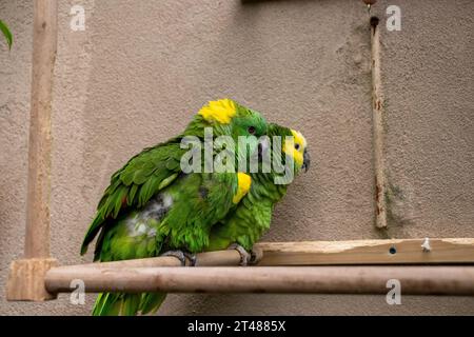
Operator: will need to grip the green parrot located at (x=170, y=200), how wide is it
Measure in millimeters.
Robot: 134 mm
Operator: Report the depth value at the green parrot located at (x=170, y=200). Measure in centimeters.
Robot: 110.2 cm
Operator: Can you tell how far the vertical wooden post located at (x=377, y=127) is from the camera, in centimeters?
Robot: 116.7 cm
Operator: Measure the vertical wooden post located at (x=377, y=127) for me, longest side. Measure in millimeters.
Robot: 276 mm
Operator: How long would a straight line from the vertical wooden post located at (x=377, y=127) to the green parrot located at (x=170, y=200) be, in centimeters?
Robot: 29.5 cm
